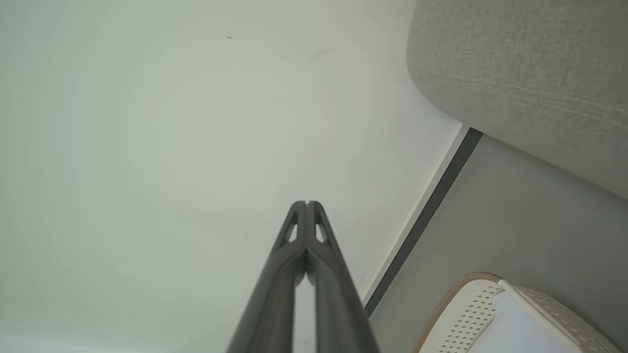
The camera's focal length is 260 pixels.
(1) What's the depth of the spot at pixel x=237, y=88 in this frame, in centimetres?
Solution: The camera is 51.6 cm from the spot at pixel x=237, y=88.
(2) Which of the spot at pixel x=526, y=2 and the spot at pixel x=161, y=182 is at the front, depth-wise?
Solution: The spot at pixel x=526, y=2 is nearer.
(3) Need depth of the spot at pixel x=385, y=217 from the camera. [centimetres]
Solution: Maybe 69.0 cm.
